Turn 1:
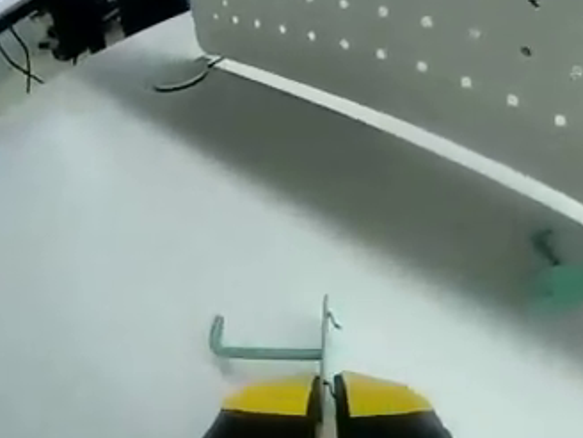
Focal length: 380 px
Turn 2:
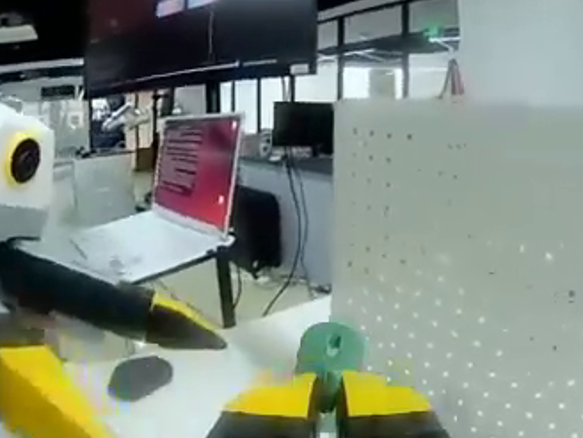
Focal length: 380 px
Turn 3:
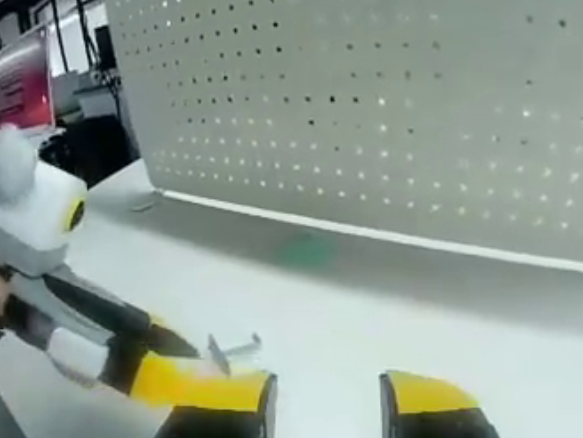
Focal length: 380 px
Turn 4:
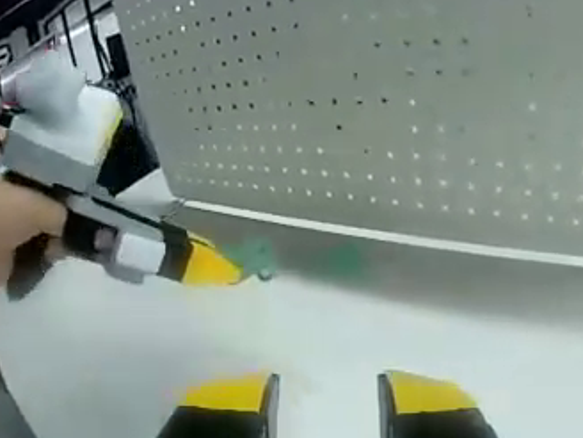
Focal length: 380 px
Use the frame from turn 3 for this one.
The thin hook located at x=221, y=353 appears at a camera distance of 29 centimetres.
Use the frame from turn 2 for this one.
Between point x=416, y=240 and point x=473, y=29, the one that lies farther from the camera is point x=473, y=29.
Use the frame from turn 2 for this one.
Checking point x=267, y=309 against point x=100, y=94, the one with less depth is point x=100, y=94.
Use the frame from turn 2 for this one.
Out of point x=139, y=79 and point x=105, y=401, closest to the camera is point x=105, y=401.
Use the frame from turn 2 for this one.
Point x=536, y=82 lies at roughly 210 centimetres from the camera.
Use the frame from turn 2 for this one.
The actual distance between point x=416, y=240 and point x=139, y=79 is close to 65 centimetres.
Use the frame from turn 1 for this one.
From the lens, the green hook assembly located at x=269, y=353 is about 14 centimetres away.
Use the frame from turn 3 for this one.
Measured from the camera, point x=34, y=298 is 17 centimetres away.
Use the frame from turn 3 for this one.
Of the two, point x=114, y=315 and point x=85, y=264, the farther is point x=85, y=264.
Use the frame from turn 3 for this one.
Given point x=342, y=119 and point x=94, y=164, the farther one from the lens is point x=94, y=164.
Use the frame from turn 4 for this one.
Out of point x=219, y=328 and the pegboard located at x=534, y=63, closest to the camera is the pegboard located at x=534, y=63.
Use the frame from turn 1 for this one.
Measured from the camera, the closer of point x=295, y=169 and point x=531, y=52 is point x=531, y=52.
